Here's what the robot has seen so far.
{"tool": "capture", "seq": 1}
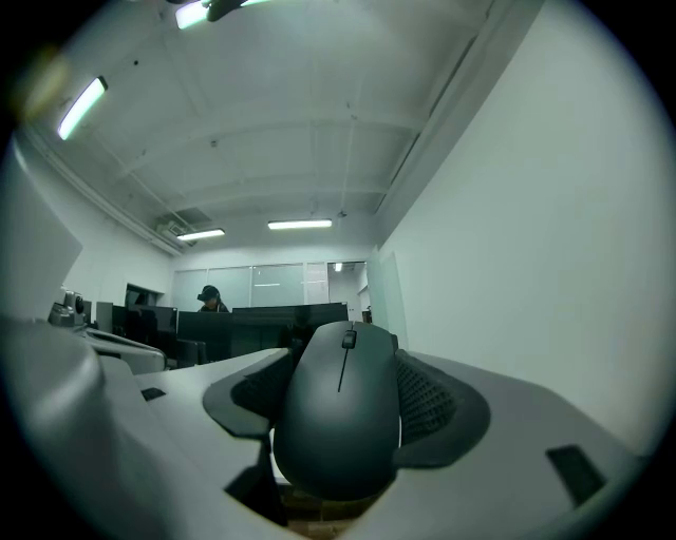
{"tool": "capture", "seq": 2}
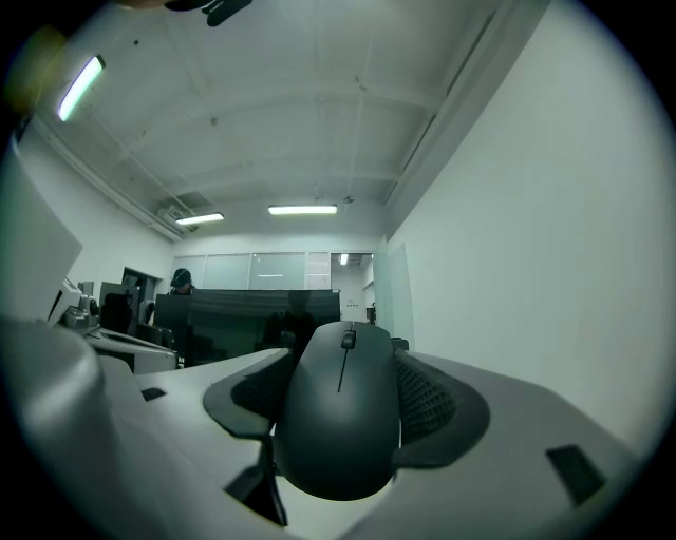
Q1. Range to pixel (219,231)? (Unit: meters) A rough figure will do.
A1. 3.6 meters

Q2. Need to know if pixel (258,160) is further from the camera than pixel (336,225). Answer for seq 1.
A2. no

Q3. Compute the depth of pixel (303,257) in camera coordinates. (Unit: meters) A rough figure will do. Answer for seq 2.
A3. 3.6 meters

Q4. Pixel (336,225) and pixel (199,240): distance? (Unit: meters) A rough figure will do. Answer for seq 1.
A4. 4.0 meters

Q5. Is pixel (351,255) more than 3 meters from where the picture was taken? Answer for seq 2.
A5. yes

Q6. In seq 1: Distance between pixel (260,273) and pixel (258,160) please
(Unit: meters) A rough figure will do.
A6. 2.5 meters

